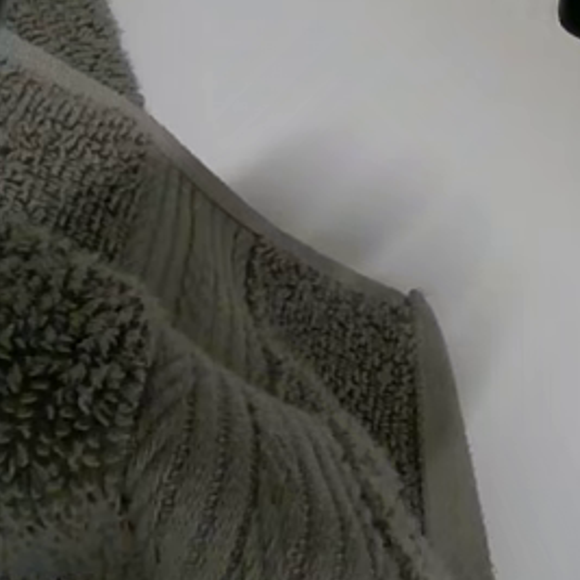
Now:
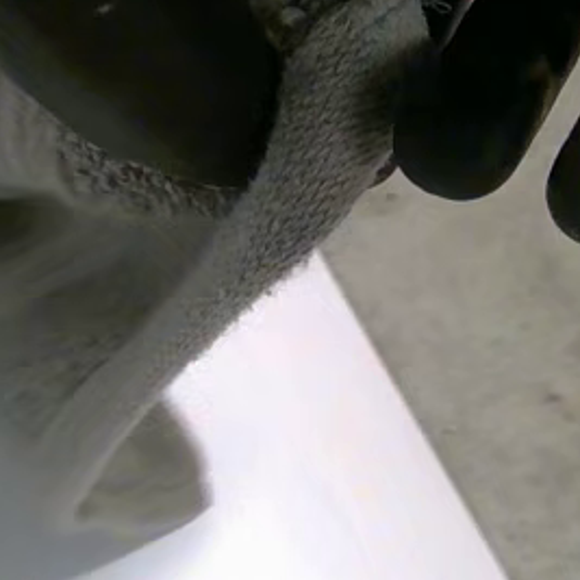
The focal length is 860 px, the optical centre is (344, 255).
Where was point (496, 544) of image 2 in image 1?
out of view
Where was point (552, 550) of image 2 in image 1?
out of view
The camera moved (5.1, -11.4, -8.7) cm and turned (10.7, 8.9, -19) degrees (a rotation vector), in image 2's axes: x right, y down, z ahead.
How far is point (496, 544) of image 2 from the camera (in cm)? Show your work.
Same point in image 1: out of view, so can't triangulate
Depth ≈ 68.4 cm
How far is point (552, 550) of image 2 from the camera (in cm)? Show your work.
Same point in image 1: out of view, so can't triangulate
Depth ≈ 66.8 cm
